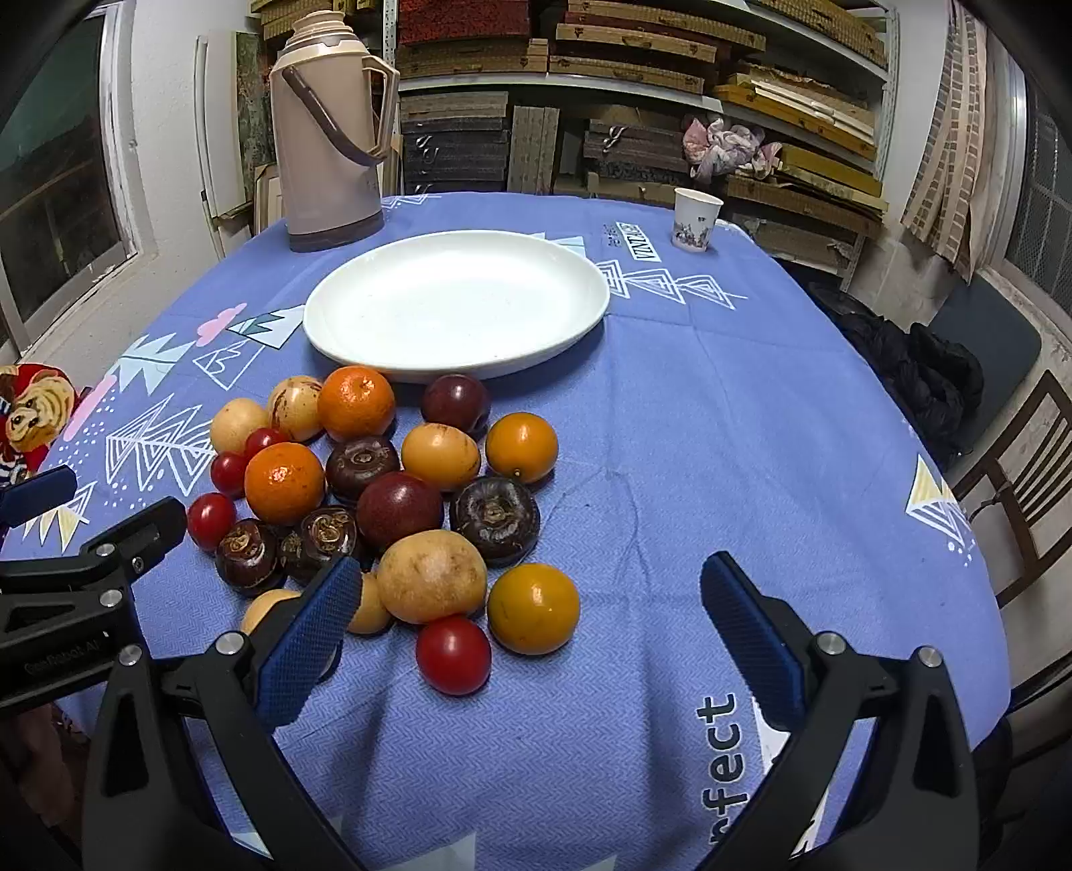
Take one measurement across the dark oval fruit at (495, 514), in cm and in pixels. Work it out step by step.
Actual size ≈ 4.3 cm
Endpoints: (466, 486), (531, 549)
Size in the image = √((531 − 466)² + (549 − 486)²) = 91 px
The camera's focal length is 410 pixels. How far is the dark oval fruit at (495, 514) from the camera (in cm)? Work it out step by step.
Depth = focal length × actual size ÷ size in the image = 410 × 4.3 ÷ 91 = 19.4 cm
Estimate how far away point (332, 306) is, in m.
0.325
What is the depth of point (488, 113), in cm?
109.3
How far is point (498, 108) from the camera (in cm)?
107.9
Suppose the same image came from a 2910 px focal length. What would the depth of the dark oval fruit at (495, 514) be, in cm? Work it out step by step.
Depth = focal length × actual size ÷ size in the image = 2910 × 4.3 ÷ 91 = 137.5 cm
